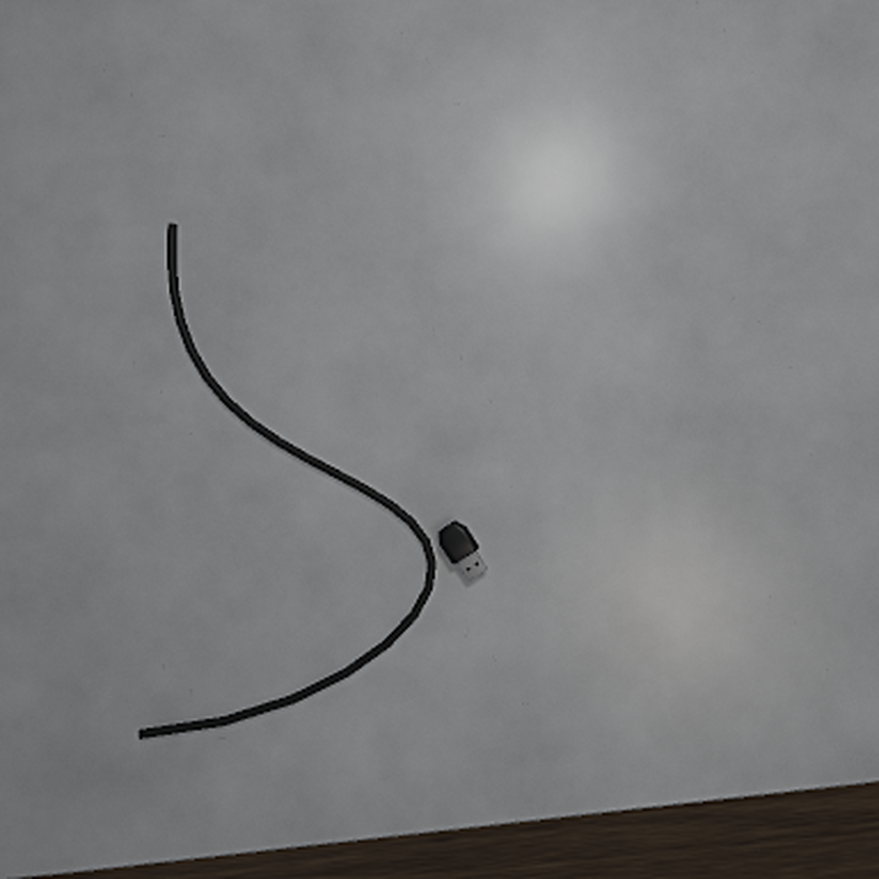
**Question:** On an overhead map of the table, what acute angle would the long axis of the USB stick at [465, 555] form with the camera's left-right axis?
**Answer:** 57 deg

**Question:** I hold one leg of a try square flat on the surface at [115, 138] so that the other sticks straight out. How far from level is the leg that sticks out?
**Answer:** 90 deg

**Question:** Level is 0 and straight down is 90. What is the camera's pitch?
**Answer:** 87 deg

